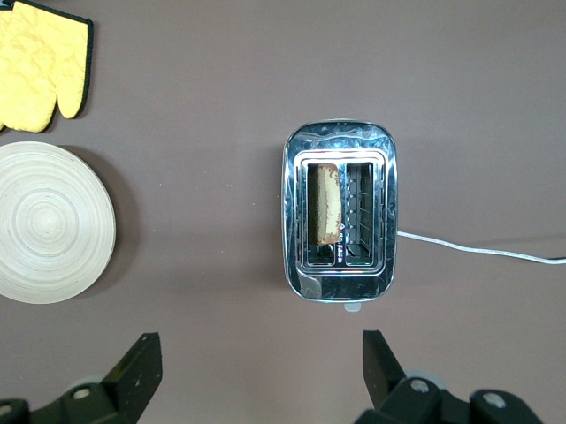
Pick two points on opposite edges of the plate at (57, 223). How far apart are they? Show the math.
Physical size ≈ 29.1 cm
Edge pixels: (57, 147), (57, 301)
Size in the image = 301 - 147 = 154 px
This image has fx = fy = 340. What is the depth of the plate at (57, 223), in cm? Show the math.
Depth = focal length · physical size / size in the image = 340 · 29.1 / 154 = 64.2 cm
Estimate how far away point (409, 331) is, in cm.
65.7
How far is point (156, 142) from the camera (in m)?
0.644
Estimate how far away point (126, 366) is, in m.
0.119
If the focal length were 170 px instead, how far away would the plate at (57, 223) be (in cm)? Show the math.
Depth = focal length · physical size / size in the image = 170 · 29.1 / 154 = 32.1 cm
